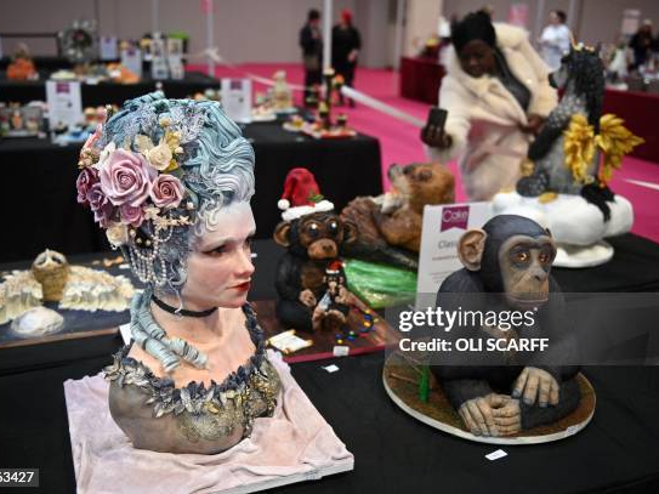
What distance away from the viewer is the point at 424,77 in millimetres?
8763

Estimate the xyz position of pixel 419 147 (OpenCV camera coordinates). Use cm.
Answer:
(79, -87, 610)

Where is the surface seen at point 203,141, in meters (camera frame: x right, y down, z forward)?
(-0.22, -0.18, 1.20)

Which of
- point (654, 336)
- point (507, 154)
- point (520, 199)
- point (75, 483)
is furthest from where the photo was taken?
point (507, 154)

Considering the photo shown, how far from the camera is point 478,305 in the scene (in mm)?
1422

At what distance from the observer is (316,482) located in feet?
4.27

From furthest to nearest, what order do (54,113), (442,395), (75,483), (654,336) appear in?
(54,113) → (654,336) → (442,395) → (75,483)

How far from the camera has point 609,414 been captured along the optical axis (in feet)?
5.14

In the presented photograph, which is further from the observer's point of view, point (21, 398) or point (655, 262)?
point (655, 262)

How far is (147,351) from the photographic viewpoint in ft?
4.23

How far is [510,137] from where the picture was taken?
299 centimetres

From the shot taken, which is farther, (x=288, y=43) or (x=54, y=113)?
(x=288, y=43)

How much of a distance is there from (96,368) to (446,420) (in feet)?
2.84

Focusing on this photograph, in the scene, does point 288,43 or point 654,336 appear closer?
point 654,336

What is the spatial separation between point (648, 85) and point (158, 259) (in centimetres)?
533

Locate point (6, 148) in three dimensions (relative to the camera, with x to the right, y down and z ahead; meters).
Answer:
(-1.50, -0.46, 3.20)

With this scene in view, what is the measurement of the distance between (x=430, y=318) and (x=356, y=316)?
591 mm

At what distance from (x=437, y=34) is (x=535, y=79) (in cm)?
737

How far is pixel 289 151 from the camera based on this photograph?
3.66 metres

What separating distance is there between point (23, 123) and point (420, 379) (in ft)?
9.53

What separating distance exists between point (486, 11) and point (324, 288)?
60.3 inches

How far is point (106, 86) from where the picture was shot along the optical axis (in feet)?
16.6

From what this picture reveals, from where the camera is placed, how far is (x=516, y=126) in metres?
2.96
